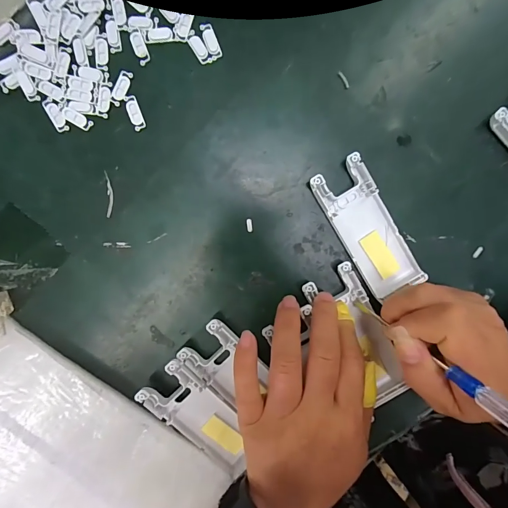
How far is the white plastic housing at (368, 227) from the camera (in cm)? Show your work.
Endpoints: (347, 155), (419, 284)
Actual span ≈ 10.7 cm
Apparent span = √((419 - 347)² + (284 - 155)²) = 148 px
Focal length ≈ 330 px
Depth = focal length × actual span / apparent span = 330 × 10.7 / 148 = 23.9 cm
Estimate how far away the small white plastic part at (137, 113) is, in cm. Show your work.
Endpoints: (127, 97), (141, 130)
Actual span ≈ 2.5 cm
Apparent span = √((141 - 127)² + (130 - 97)²) = 36 px
Depth = focal length × actual span / apparent span = 330 × 2.5 / 36 = 22.9 cm
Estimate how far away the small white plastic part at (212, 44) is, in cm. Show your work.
Endpoints: (203, 24), (218, 58)
Actual span ≈ 2.5 cm
Apparent span = √((218 - 203)² + (58 - 24)²) = 37 px
Depth = focal length × actual span / apparent span = 330 × 2.5 / 37 = 22.3 cm
